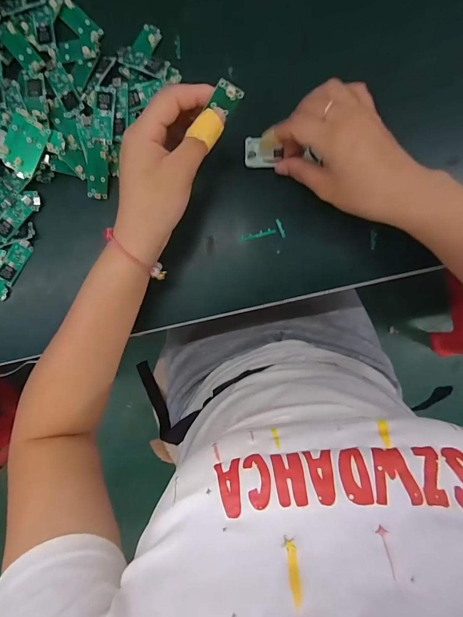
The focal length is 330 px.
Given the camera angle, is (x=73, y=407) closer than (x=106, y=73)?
Yes

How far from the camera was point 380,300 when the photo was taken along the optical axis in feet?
3.702

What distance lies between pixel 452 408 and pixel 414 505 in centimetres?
105.4

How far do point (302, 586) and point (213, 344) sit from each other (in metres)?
0.350

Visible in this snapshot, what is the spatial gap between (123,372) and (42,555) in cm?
93.4

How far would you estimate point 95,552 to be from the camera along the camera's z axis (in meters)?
0.203

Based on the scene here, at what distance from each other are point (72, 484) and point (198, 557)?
13.7 centimetres

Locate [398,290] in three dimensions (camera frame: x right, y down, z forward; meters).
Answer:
(0.507, -0.050, 1.083)

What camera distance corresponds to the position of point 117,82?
0.307 meters

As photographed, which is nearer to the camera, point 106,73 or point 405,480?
point 405,480

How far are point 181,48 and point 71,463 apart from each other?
394 millimetres

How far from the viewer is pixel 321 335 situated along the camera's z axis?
0.469 m

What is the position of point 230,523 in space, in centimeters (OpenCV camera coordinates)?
(-0.1, 11.9, 17.6)

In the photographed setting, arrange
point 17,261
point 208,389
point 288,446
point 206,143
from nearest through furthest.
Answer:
point 288,446 < point 206,143 < point 17,261 < point 208,389

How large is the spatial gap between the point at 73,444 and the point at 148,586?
14.4 cm

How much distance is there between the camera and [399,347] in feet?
3.698

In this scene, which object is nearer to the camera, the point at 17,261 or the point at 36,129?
the point at 36,129

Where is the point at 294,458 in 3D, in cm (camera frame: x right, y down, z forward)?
(3.6, 9.0, 19.7)

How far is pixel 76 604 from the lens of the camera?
0.171 metres

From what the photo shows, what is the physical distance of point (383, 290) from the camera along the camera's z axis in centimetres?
111.4

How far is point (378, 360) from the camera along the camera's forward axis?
0.475 meters

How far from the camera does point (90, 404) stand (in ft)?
0.935

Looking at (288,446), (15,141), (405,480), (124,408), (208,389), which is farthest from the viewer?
(124,408)
